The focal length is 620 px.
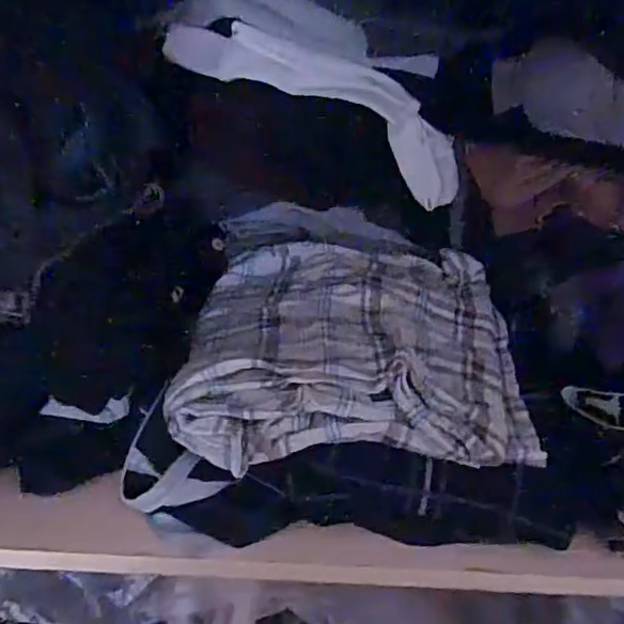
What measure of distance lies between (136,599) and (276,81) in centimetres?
47.7

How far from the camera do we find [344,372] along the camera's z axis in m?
0.396

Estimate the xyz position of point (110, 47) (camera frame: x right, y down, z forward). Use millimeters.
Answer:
(-153, -201, 473)

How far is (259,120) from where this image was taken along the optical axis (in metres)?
0.550

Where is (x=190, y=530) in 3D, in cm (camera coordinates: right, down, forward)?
(-7.7, 13.9, 39.6)

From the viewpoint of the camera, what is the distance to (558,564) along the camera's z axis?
1.352 feet

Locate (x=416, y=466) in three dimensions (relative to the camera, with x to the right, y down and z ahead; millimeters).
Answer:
(64, 94, 381)

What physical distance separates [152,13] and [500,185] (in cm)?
30.7

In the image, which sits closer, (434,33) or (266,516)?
(266,516)

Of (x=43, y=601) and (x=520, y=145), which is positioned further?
(x=43, y=601)

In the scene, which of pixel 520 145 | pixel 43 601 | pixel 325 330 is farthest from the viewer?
pixel 43 601

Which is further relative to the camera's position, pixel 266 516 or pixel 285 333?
pixel 285 333

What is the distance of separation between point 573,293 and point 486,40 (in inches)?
8.22

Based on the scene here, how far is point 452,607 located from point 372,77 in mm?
481

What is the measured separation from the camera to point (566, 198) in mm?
480

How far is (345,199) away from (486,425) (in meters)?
0.269

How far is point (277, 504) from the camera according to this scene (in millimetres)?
388

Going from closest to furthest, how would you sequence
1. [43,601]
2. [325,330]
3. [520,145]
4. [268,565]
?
[268,565], [325,330], [520,145], [43,601]

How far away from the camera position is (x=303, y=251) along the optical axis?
1.785 feet

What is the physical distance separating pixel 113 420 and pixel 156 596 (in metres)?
0.240

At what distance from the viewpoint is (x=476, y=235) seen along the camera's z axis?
0.531 m

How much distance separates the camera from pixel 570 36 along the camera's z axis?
1.514 ft

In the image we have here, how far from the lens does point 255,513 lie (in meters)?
0.392
